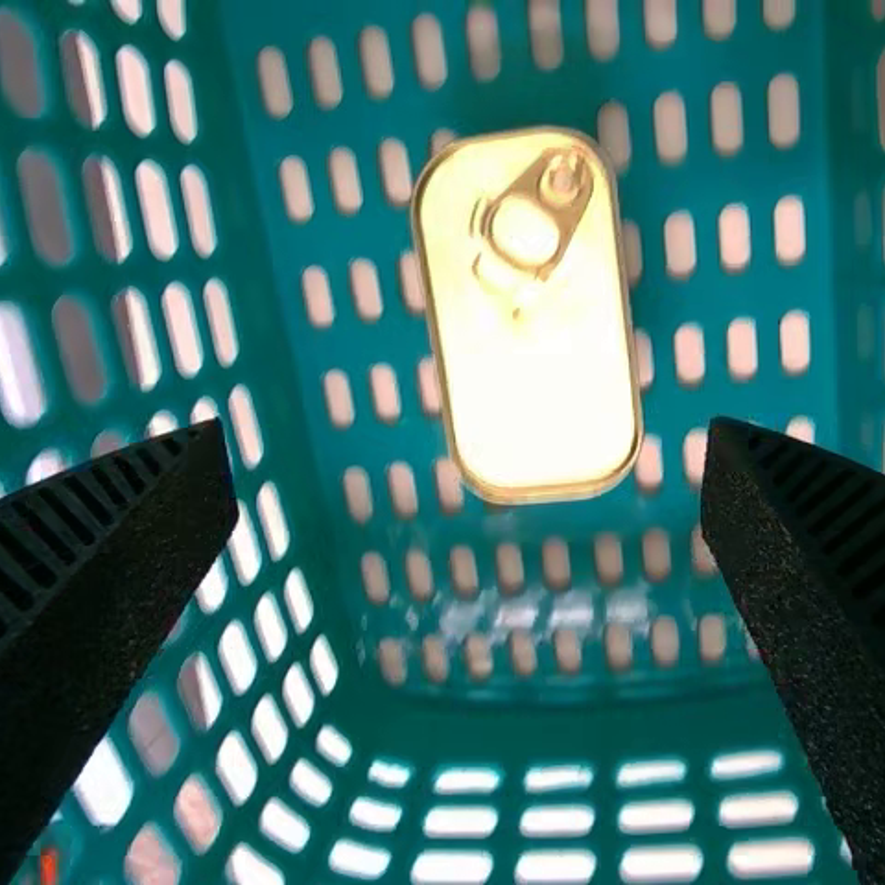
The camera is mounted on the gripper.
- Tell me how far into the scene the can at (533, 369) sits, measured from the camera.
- 20.7 centimeters.
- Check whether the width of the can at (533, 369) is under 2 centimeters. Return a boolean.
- False
